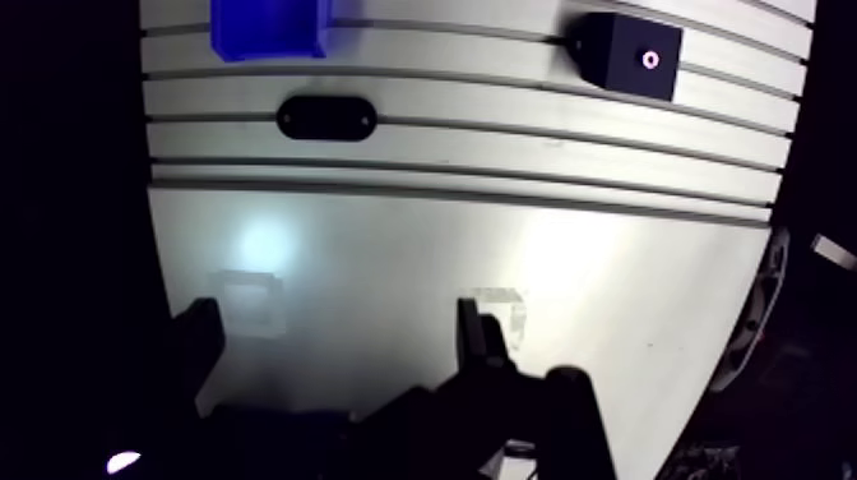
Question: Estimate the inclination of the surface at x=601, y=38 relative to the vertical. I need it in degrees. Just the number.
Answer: 6

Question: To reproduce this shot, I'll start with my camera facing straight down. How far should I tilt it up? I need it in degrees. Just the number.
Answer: 24

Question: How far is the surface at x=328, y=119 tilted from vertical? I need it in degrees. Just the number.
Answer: 70

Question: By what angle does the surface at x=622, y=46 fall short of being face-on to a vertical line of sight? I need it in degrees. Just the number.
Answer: 2

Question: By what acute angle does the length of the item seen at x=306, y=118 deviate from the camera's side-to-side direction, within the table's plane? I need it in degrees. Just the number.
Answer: 3

